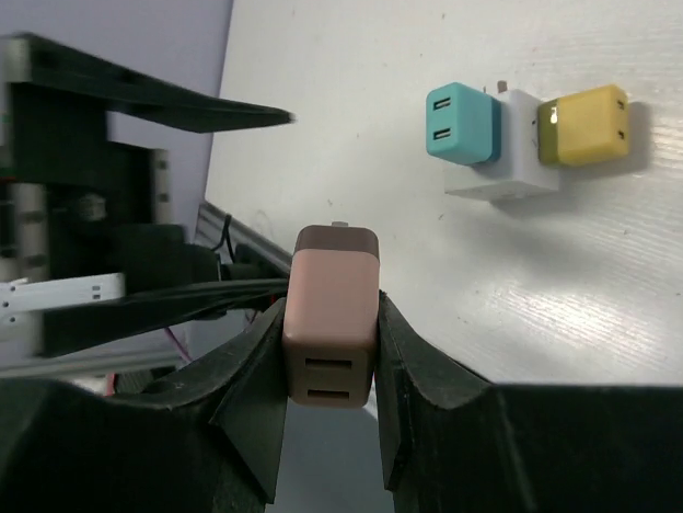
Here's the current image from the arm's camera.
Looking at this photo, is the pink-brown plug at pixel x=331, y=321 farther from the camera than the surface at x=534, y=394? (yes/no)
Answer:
yes
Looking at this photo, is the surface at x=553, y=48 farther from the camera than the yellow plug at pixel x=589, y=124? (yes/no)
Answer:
yes
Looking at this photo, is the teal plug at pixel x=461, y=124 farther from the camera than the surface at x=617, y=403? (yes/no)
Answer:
yes
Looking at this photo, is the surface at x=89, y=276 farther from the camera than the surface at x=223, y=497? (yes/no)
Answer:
yes
